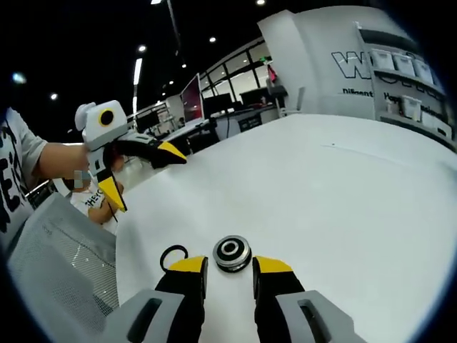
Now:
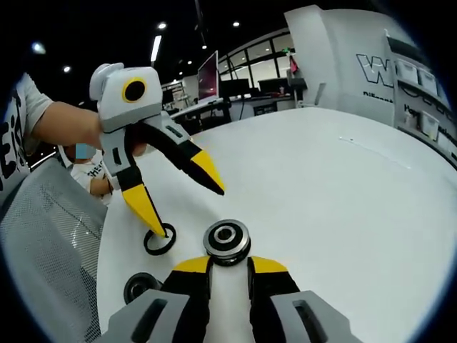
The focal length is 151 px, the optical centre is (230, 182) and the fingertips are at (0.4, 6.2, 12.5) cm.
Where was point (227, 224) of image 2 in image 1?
[231, 239]
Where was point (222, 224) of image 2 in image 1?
[226, 239]
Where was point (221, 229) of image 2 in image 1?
[226, 244]
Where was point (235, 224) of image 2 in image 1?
[237, 238]
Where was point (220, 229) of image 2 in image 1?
[225, 243]
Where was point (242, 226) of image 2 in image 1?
[243, 239]
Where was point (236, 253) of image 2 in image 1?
[240, 261]
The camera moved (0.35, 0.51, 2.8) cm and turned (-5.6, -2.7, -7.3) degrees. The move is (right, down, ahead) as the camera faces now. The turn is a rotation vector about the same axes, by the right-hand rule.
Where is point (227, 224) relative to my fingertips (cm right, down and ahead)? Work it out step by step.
Match in image 1: (231, 239)
Lens distortion: small
With the camera's turn undone = (231, 239) rotated by (5.6, 2.7, 7.3) degrees = (232, 223)
Disparity in x = 232 - 227 = 5 px, too small to triangulate
Depth by eye: about 13.9 cm
Right of the camera = (x - centre x) * depth / focal length = (227 - 230) * 13.9 / 151 = -0.3 cm
Down from the camera = (y - centre y) * depth / focal length = (224 - 182) * 13.9 / 151 = 3.9 cm
Offset = (right, down, depth) - fingertips = (-0.3, 3.9, 13.9) - (0.4, 6.2, 12.5) = (-0.7, -2.3, 1.4) cm
Between the fingers? no
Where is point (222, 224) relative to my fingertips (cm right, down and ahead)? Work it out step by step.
Match in image 1: (226, 239)
Lens distortion: small
With the camera's turn undone = (226, 239) rotated by (5.6, 2.7, 7.3) degrees = (227, 222)
Disparity in x = 227 - 222 = 5 px, too small to triangulate
Depth by eye: about 14.0 cm
Right of the camera = (x - centre x) * depth / focal length = (222 - 230) * 14.0 / 151 = -0.7 cm
Down from the camera = (y - centre y) * depth / focal length = (224 - 182) * 14.0 / 151 = 3.9 cm
Offset = (right, down, depth) - fingertips = (-0.7, 3.9, 14.0) - (0.4, 6.2, 12.5) = (-1.1, -2.3, 1.5) cm
Between the fingers? no
